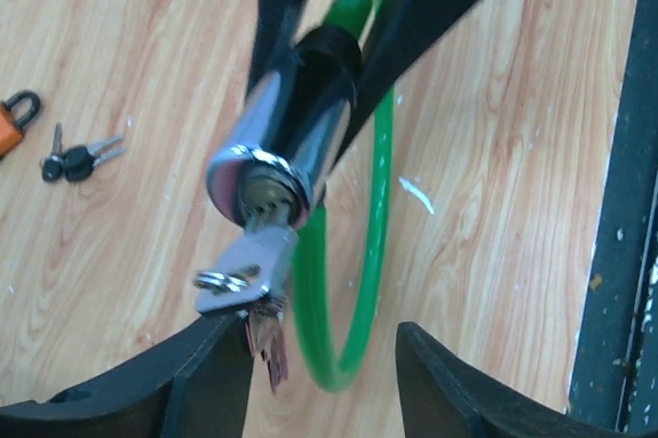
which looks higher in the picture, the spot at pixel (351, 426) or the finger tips In the picture, the finger tips appear higher than the spot at pixel (351, 426).
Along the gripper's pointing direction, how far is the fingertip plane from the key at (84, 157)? 0.231 m from the fingertips.
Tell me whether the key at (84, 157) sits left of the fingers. Yes.
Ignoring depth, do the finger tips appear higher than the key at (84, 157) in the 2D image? No.
